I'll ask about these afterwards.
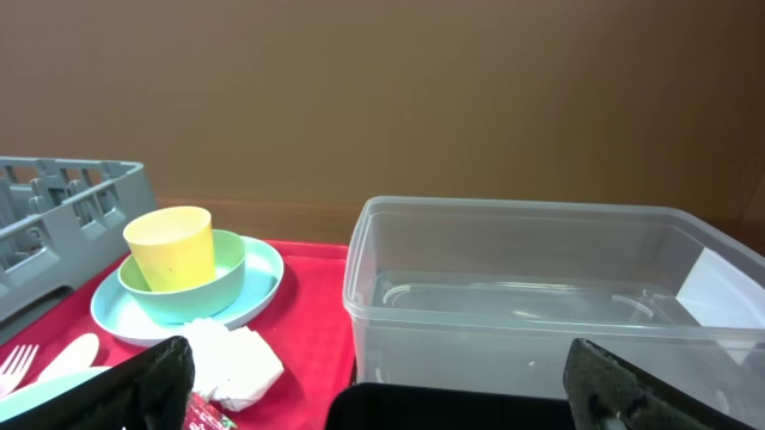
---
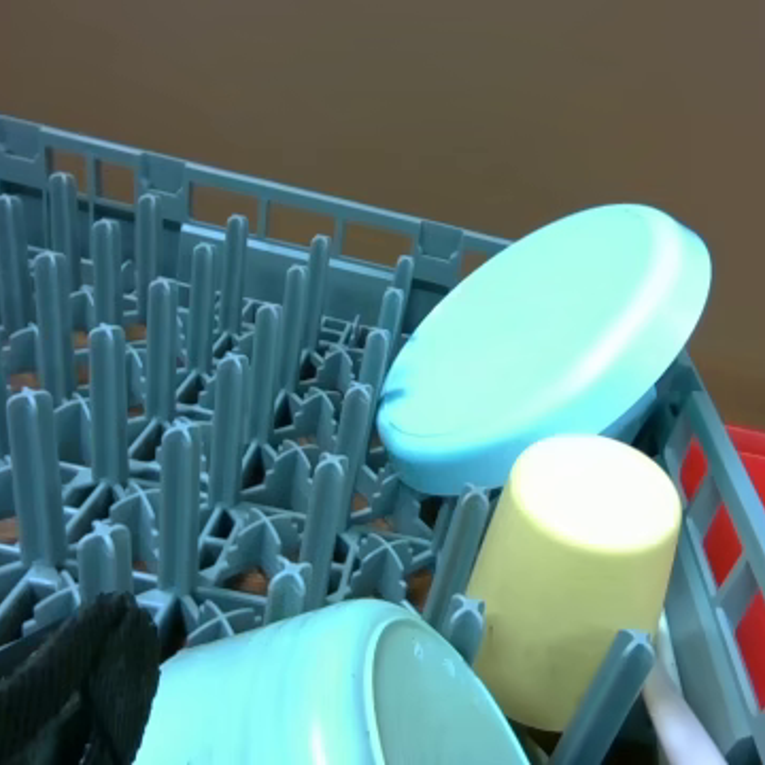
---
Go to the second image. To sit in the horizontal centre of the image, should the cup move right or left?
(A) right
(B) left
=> (B)
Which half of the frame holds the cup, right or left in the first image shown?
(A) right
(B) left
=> (B)
